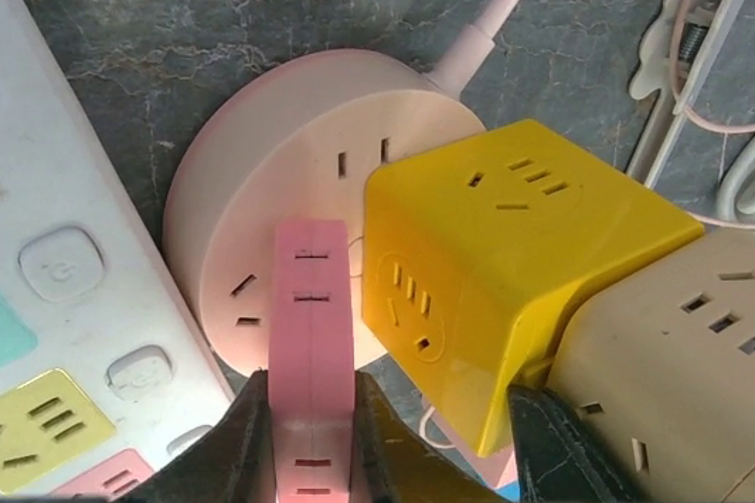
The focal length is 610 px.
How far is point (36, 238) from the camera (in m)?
0.12
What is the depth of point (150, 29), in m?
0.14
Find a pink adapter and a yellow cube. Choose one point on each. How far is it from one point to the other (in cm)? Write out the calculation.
Pink adapter: at (313, 313), depth ≈ 12.8 cm
Yellow cube: at (509, 224), depth ≈ 13.7 cm
Offset across the image ≈ 4.8 cm
Depth offset = 13.7 − 12.8 = 0.9 cm
Distance = √(offset across the image² + depth offset²) = √(4.8² + 0.9²) = 4.9 cm
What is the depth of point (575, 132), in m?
0.24
